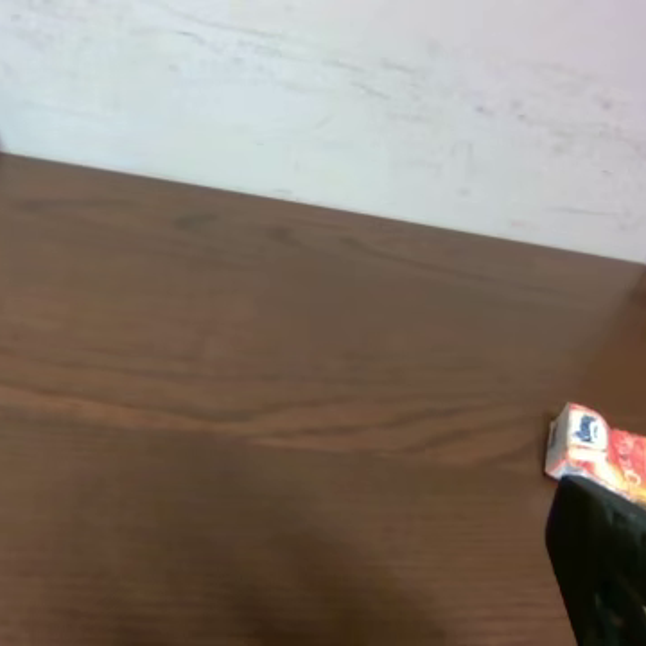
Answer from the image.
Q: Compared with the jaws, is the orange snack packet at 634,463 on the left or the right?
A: right
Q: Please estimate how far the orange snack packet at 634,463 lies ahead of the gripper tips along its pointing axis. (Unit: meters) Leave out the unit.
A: 0.209
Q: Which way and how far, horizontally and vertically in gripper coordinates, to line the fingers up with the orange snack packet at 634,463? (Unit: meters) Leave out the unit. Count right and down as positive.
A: [0.231, 0.151]
